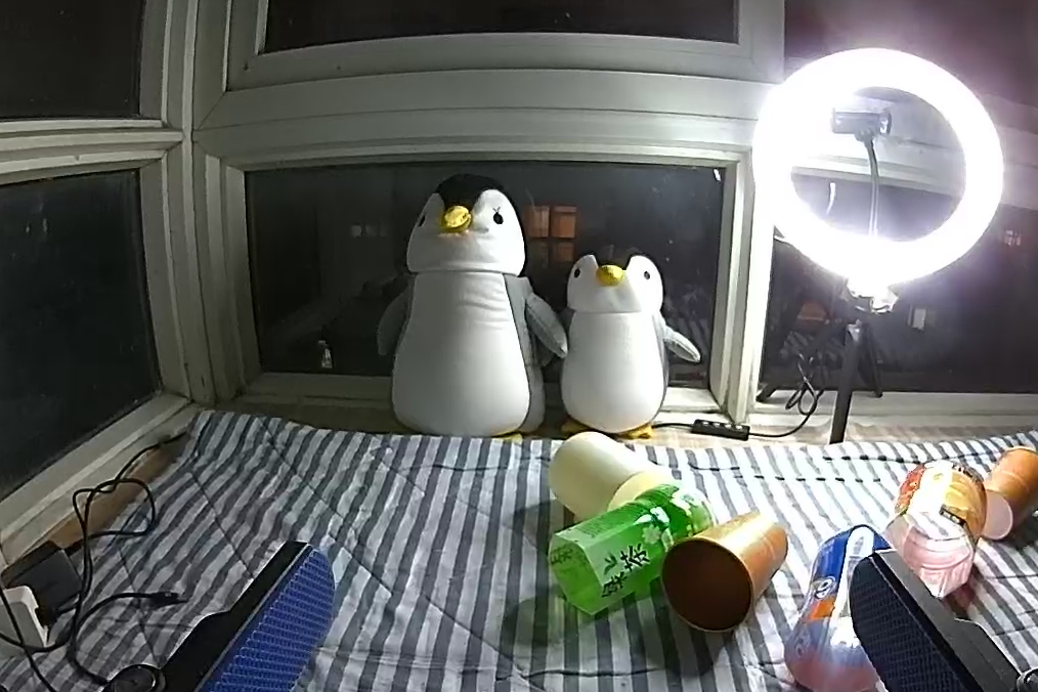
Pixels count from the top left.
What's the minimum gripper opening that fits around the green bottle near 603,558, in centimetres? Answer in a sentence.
Side to side, the width of the green bottle near 603,558 is about 6.2 centimetres.
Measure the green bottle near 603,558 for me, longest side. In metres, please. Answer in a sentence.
Along its longest axis, the green bottle near 603,558 measures 0.127 metres.
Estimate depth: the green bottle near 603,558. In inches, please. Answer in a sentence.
The camera sees the green bottle near 603,558 at a depth of 16.5 inches.
